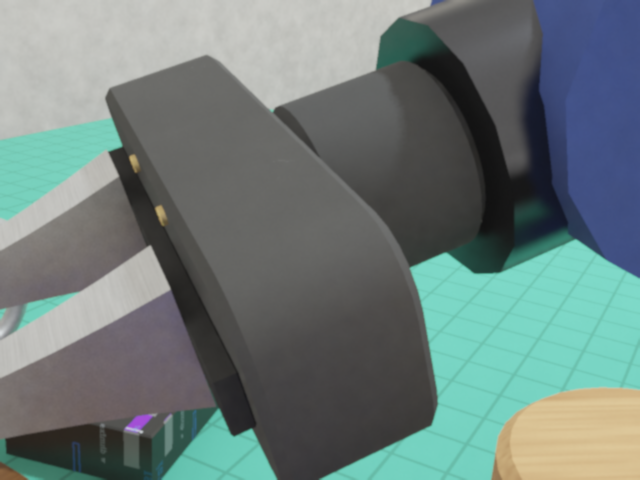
Question: For this photo, is point (187, 415) or point (385, 42) closer to the camera?
Answer: Pretty sure it's point (385, 42).

Question: Please estimate how far point (296, 443) lies from point (74, 361).
Answer: Looks like 5.5 cm.

Question: Along the viewing direction, how far away is point (161, 322)?
Answer: The depth is 18.0 cm.

Question: Depth reading at point (594, 118)?
Answer: Maybe 19.5 cm.

Question: How much farther into the scene does point (237, 20) lie than point (74, 361)?
Answer: Looks like 292.0 cm.

Question: For the log: distance between point (187, 415) and point (594, 118)?
Answer: Close to 24.6 cm.

